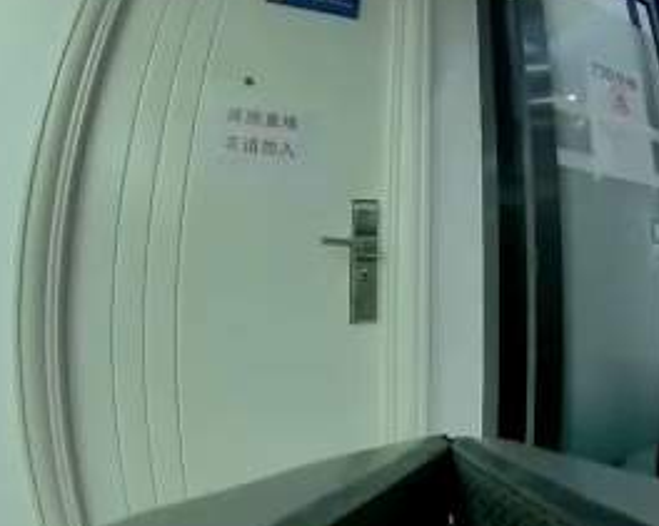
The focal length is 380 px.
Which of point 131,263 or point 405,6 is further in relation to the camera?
point 405,6

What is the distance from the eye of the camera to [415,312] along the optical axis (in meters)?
1.004

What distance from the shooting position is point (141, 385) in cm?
92.8

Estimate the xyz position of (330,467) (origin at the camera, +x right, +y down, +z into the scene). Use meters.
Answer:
(-0.002, 0.056, 0.099)

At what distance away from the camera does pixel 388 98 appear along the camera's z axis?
1.105 metres

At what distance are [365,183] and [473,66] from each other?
60.5 cm

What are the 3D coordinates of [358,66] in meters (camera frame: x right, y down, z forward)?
(0.064, -0.618, 1.108)

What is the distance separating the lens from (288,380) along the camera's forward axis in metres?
0.984

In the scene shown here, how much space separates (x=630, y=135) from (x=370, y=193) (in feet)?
3.231

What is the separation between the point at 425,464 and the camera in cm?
9.3

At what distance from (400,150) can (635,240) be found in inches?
33.78

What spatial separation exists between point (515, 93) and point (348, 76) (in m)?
0.527

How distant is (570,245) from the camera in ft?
3.038

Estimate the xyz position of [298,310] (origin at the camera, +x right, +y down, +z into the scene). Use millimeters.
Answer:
(-83, 123, 1007)

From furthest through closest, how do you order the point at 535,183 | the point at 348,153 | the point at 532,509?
the point at 348,153, the point at 535,183, the point at 532,509

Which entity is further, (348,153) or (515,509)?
(348,153)

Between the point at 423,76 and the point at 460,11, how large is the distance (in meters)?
0.398

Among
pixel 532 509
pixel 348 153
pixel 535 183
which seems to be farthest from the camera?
pixel 348 153

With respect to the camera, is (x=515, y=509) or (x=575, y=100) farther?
(x=575, y=100)

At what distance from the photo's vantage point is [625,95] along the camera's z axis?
1.041m

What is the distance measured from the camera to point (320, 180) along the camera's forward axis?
1.053 metres

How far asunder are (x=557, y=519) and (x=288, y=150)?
106.5cm

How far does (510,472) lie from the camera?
0.077 meters
